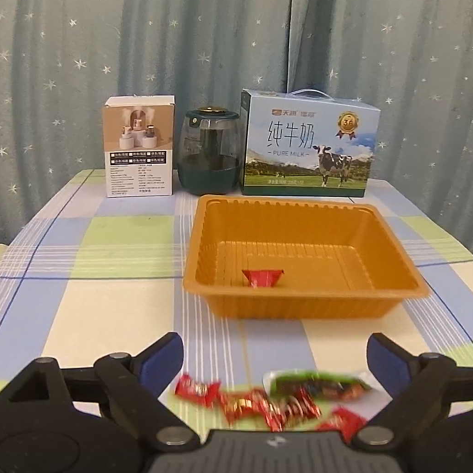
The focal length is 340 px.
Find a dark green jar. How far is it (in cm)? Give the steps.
Location: (208, 153)
Endpoints: (179, 151), (239, 151)
Apparent size = 239 − 179 = 60 px
Actual size ≈ 11.5 cm
Depth = focal length × actual size ÷ apparent size = 340 × 11.5 ÷ 60 = 65.2 cm
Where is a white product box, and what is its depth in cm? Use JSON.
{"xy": [139, 148], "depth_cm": 58.4}
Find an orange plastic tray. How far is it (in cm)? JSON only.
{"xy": [308, 290], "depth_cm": 34.9}
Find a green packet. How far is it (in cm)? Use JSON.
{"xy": [317, 384], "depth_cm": 29.2}
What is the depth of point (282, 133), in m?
0.636
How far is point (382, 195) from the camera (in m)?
0.777
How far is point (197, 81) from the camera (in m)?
0.787
